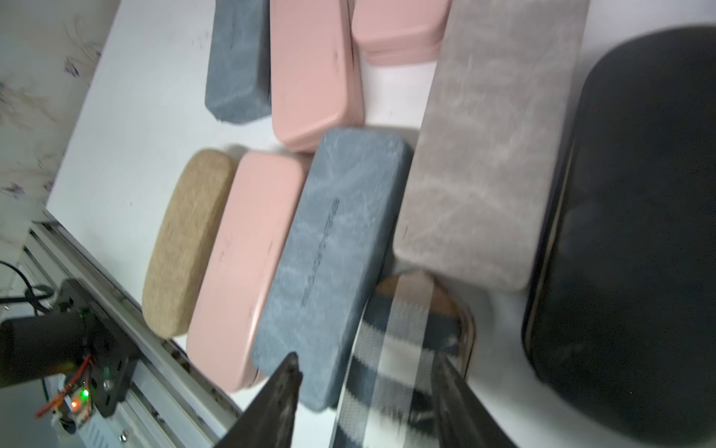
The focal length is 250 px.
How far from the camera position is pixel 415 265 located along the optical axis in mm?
133

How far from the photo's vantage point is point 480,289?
0.149 m

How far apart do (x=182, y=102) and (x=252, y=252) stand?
0.245 metres

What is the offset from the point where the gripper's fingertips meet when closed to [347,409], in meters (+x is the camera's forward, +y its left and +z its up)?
(0.033, 0.006, -0.038)

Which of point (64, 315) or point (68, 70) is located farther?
point (68, 70)

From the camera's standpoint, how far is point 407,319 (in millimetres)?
126

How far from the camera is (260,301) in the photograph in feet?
0.555

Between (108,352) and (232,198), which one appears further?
(108,352)

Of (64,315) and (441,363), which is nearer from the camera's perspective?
(441,363)

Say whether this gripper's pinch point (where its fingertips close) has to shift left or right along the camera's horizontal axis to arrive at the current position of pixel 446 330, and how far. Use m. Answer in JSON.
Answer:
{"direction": "right", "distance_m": 0.042}

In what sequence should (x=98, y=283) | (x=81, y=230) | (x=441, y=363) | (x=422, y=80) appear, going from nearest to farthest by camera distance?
(x=441, y=363) → (x=422, y=80) → (x=98, y=283) → (x=81, y=230)

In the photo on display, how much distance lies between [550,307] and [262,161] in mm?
192

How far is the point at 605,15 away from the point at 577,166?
0.106m

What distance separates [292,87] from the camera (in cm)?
19.5

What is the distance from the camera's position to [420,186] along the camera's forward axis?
0.443ft

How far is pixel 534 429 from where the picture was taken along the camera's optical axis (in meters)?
0.129

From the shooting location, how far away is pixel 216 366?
0.180 meters

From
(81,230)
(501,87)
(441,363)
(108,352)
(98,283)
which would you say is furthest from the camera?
(81,230)

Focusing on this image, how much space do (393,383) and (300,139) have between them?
16.3 centimetres

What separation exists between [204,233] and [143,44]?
369mm

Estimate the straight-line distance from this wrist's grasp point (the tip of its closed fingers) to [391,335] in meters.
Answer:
0.035

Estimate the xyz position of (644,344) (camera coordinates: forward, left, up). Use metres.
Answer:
(0.093, -0.107, -0.042)

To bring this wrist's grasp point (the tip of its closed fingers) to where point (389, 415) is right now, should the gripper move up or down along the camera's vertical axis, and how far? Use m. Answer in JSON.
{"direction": "down", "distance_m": 0.034}

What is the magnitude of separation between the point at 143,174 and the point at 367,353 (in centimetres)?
35.9

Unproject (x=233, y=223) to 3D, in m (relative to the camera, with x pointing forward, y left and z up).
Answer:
(0.193, 0.095, 0.000)

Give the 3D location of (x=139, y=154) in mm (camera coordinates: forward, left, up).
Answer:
(332, 290, 85)

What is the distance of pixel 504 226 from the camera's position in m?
0.118
